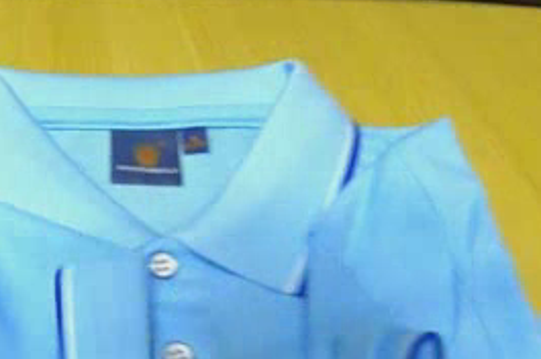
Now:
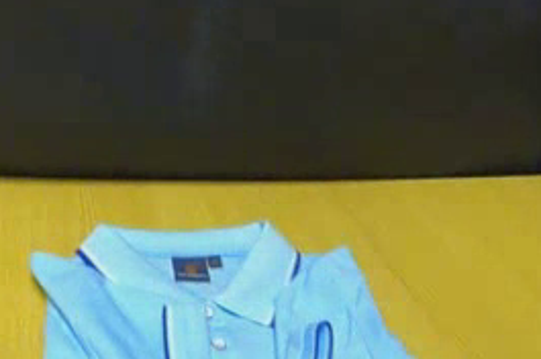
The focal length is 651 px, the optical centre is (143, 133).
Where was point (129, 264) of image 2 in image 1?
[18, 148]
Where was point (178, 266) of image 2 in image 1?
[121, 149]
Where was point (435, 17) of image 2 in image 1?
out of view
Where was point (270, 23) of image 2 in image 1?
out of view
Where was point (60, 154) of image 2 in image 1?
out of view
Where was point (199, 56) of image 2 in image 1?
out of view
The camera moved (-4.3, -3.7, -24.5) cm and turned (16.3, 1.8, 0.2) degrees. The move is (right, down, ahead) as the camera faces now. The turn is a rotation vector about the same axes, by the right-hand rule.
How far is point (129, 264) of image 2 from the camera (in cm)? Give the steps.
Match in image 1: (18, 148)
Lens distortion: too large to triangulate
Depth: about 47.5 cm
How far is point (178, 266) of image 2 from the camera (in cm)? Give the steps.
Match in image 1: (121, 149)
Lens distortion: too large to triangulate
Depth: about 49.3 cm
